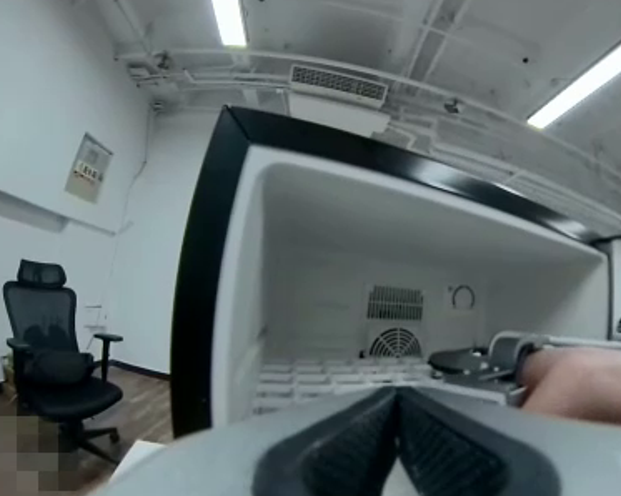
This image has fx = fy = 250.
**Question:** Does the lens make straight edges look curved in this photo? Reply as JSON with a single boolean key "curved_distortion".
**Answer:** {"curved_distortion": true}

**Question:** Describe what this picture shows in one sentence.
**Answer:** A wide-angle view from a gripper facing the white interior of an open, dark-edged fridge-like compartment, in a white-walled room with a black office chair on the left and pipes and strip lights on the ceiling.

**Question:** Please determine how far apart pixel (600, 150) and the fridge near (343, 258) are. Answer in feet.
**Answer:** Approximately 15 feet

**Question:** The fridge near (343, 258) — depth? Answer in feet.
**Answer:** Approximately 1 foot

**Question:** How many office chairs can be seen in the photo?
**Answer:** There is one office chair.

**Question:** Report the depth value at pixel (600, 150). Answer in feet.
**Answer:** Approximately 6 feet

